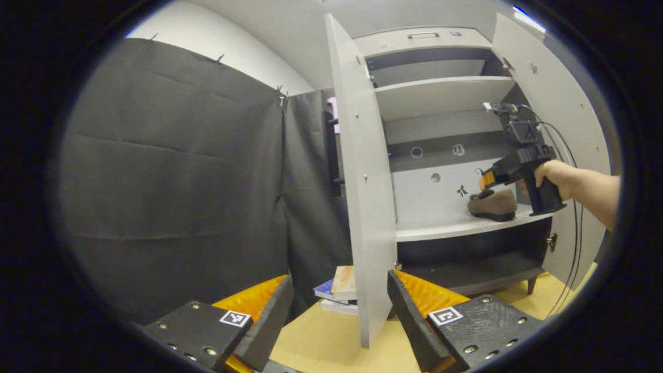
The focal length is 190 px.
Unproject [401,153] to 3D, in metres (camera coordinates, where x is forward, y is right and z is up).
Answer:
(0.711, 0.281, 0.152)

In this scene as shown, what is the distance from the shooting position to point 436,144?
2.111 feet

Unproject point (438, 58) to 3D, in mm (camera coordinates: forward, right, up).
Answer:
(443, 384, 521)

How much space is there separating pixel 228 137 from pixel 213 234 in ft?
1.891

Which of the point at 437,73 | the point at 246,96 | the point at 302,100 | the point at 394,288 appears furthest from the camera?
the point at 302,100

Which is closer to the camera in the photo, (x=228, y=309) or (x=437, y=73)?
(x=228, y=309)

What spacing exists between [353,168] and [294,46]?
105.91 inches

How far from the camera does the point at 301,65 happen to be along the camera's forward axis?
7.457 feet

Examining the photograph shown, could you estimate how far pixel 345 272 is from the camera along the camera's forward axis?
2.578 ft

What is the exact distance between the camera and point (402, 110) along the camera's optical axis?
63.4 centimetres

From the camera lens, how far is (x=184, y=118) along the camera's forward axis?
2.117 feet

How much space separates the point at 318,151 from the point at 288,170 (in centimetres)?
23.6

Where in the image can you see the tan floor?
[322,349]

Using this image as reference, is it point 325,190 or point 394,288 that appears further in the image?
point 325,190

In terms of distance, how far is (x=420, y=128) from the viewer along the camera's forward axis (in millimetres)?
677

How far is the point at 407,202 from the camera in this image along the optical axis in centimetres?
68.9

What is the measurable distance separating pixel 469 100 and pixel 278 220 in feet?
3.887

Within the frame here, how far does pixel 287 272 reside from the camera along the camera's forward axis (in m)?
1.041
